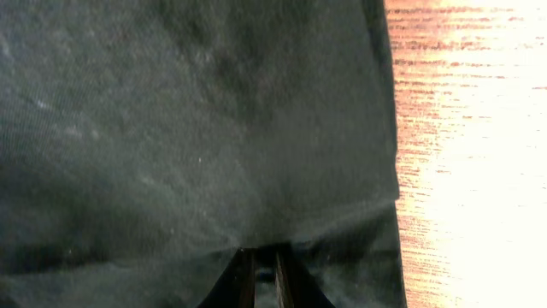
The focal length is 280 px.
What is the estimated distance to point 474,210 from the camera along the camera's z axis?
83mm

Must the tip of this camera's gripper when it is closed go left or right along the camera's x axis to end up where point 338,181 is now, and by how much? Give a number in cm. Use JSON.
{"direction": "right", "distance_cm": 2.0}

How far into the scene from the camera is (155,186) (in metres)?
0.090

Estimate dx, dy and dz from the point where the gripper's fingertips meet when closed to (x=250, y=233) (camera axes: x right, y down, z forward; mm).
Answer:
(-7, -8, -2)

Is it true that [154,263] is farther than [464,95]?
Yes

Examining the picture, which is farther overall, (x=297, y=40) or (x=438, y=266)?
(x=438, y=266)

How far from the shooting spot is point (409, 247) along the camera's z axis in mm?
92

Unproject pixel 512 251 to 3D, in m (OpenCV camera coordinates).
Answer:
(0.076, 0.031, 0.087)

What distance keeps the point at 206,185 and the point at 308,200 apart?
0.106 ft

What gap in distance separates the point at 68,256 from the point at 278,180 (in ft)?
0.314

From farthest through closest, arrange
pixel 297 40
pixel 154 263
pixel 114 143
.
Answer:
pixel 154 263 → pixel 114 143 → pixel 297 40

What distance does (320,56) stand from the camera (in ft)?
0.213

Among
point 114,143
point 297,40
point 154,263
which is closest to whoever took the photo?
point 297,40

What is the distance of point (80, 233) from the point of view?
105 millimetres

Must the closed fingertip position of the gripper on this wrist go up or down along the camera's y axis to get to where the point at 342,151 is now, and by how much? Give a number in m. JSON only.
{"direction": "up", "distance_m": 0.035}

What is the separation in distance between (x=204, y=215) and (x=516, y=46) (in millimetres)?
94

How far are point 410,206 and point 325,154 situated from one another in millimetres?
33

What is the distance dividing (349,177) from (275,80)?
0.034 meters

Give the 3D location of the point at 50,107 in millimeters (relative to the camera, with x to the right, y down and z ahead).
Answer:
(-66, -14, 82)

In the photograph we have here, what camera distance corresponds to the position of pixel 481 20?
60mm

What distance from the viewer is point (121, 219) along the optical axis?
3.89 inches

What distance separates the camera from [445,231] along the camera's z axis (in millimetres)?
88

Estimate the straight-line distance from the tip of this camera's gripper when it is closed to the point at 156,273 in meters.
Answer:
0.048

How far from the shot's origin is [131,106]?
0.078m

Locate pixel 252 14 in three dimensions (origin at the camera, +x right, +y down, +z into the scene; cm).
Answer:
(-0.4, -3.2, 6.3)

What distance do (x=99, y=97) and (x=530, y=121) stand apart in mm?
113
